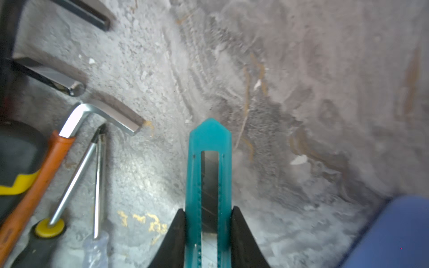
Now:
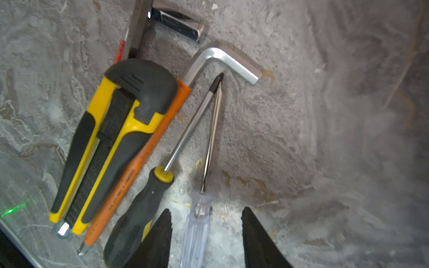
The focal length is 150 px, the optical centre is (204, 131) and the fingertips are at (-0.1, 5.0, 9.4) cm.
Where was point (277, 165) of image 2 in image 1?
[166, 200]
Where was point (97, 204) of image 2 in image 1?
out of view
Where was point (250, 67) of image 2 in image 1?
[126, 121]
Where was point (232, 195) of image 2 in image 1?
[130, 232]
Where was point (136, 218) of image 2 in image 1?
out of view
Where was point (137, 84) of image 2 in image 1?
out of view
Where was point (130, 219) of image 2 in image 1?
out of view
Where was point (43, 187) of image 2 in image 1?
out of view
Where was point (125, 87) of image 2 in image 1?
out of view
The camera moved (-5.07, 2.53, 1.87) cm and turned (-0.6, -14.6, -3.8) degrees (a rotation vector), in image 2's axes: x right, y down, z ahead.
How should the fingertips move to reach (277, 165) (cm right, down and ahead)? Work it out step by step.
Same point in image 1: (166, 200)
Lens distortion: small
Without the rotation = (166, 200) rotated by (0.6, 14.6, 3.8) degrees = (201, 194)
Parallax in x = 201 - 277 = -76 px
Pixels from centre = 201 - 204 = -3 px
Depth = (focal length * move right - pixels from centre * move ahead) / parallax = (150 * (-5.07) - (-3) * 1.87) / (-76) = (-760.5 - (-5.61)) / (-76) = -754.89 / (-76) = 9.9 cm
Right of the camera: about 4.9 cm
Down from the camera: about 2.1 cm
Offset = (right, down, depth) - fingertips = (4.9, 2.1, 9.9) - (-0.1, 5.0, 9.4) = (5.0, -2.9, 0.5) cm
Would closing now pinch that exact spot? no
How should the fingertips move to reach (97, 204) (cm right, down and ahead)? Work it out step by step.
Same point in image 1: out of view, so can't triangulate
Estimated depth: about 10.9 cm
Right of the camera: about -7.7 cm
Down from the camera: about 5.0 cm
Offset = (right, down, depth) - fingertips = (-7.7, 5.0, 10.9) - (-0.1, 5.0, 9.4) = (-7.6, 0.0, 1.5) cm
Would closing now pinch that exact spot? no
